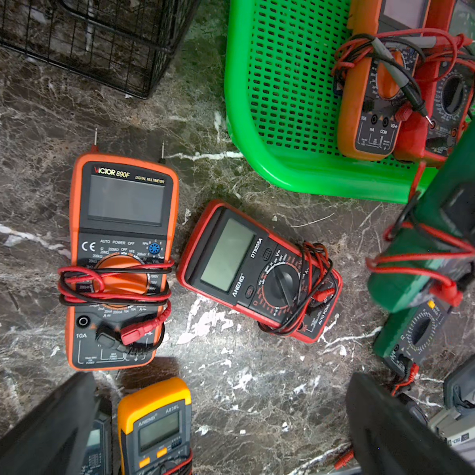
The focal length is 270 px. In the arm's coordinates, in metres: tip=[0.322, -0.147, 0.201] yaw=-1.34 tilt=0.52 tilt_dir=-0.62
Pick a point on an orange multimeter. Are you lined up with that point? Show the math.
Orange multimeter: at (124, 192)
Spot straight below the gripper: (154, 278)
Error right in the image ≈ -0.020 m
Error up in the image ≈ 0.067 m
Image right, in the arm's axes = (cos(yaw), sin(yaw)) = (cos(-1.34), sin(-1.34)) = (0.229, -0.973)
Image up, in the arm's axes = (-sin(yaw), cos(yaw)) = (0.973, 0.229)
Move = error right × image right + error up × image up = -0.020 × (0.229, -0.973) + 0.067 × (0.973, 0.229) = (0.061, 0.035) m
New position = tip + move = (0.322, -0.147) + (0.061, 0.035) = (0.383, -0.112) m
Length of the move = √(0.061² + 0.035²) = 0.070 m
Lined up (within 0.02 m)? 0.070 ≥ 0.02, so no
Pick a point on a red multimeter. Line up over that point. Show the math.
Red multimeter: at (241, 266)
Spot straight below the gripper: (154, 278)
Error right in the image ≈ 0.086 m
Error up in the image ≈ 0.000 m
Image right, in the arm's axes = (cos(yaw), sin(yaw)) = (cos(-1.34), sin(-1.34)) = (0.229, -0.973)
Image up, in the arm's axes = (-sin(yaw), cos(yaw)) = (0.973, 0.229)
Move = error right × image right + error up × image up = 0.086 × (0.229, -0.973) + 0.000 × (0.973, 0.229) = (0.020, -0.084) m
New position = tip + move = (0.322, -0.147) + (0.020, -0.084) = (0.342, -0.231) m
Length of the move = √(0.020² + (-0.084)²) = 0.086 m
Lined up already (within 0.02 m)? 0.086 ≥ 0.02, so no
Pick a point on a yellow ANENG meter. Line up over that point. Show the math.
Yellow ANENG meter: at (154, 411)
Spot straight below the gripper: (154, 278)
Error right in the image ≈ -0.003 m
Error up in the image ≈ -0.121 m
Image right, in the arm's axes = (cos(yaw), sin(yaw)) = (cos(-1.34), sin(-1.34)) = (0.229, -0.973)
Image up, in the arm's axes = (-sin(yaw), cos(yaw)) = (0.973, 0.229)
Move = error right × image right + error up × image up = -0.003 × (0.229, -0.973) + (-0.121) × (0.973, 0.229) = (-0.118, -0.025) m
New position = tip + move = (0.322, -0.147) + (-0.118, -0.025) = (0.204, -0.172) m
Length of the move = √((-0.118)² + (-0.025)²) = 0.121 m
Lined up already (within 0.02 m)? 0.121 ≥ 0.02, so no
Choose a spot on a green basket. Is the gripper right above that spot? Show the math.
Green basket: at (285, 35)
Spot straight below the gripper: (154, 278)
Error right in the image ≈ 0.142 m
Error up in the image ≈ 0.216 m
Image right, in the arm's axes = (cos(yaw), sin(yaw)) = (cos(-1.34), sin(-1.34)) = (0.229, -0.973)
Image up, in the arm's axes = (-sin(yaw), cos(yaw)) = (0.973, 0.229)
Move = error right × image right + error up × image up = 0.142 × (0.229, -0.973) + 0.216 × (0.973, 0.229) = (0.243, -0.089) m
New position = tip + move = (0.322, -0.147) + (0.243, -0.089) = (0.565, -0.236) m
Length of the move = √(0.243² + (-0.089)²) = 0.259 m
Lined up (within 0.02 m)? 0.259 ≥ 0.02, so no
